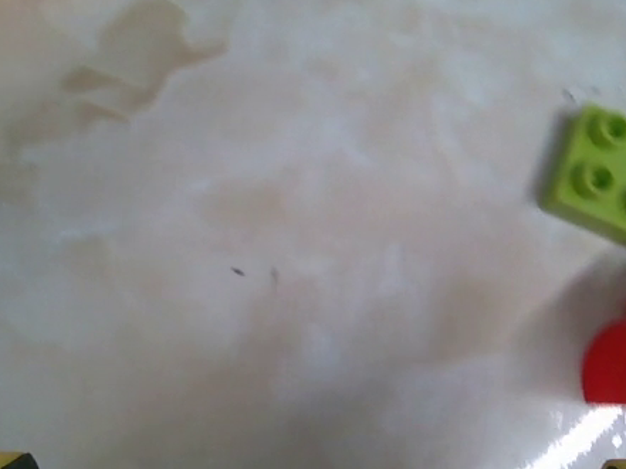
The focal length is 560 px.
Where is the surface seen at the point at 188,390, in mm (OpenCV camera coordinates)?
(-31, 39, 137)

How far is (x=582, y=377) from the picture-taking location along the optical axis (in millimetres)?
148

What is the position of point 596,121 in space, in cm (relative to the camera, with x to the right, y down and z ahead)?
(7.8, -3.1, 15.5)

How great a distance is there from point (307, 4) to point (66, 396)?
0.418 ft

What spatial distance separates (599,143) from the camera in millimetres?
155

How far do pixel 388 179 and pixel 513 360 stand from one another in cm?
6.0

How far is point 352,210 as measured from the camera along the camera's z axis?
15.4 centimetres

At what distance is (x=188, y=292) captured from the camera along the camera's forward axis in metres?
0.144

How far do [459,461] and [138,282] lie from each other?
9.5 cm

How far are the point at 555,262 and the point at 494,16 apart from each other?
0.078m

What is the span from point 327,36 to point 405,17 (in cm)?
2.5

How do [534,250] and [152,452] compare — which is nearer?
[152,452]

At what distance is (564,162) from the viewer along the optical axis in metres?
0.158

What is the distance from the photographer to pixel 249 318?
143 mm

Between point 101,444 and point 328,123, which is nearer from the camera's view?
point 101,444

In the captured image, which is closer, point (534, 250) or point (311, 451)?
point (311, 451)

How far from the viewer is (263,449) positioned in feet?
0.443

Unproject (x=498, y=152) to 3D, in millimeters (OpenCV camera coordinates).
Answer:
(54, -24, 164)

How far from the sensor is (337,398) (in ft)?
0.460

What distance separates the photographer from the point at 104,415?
0.133 m

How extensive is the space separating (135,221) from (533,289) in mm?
109
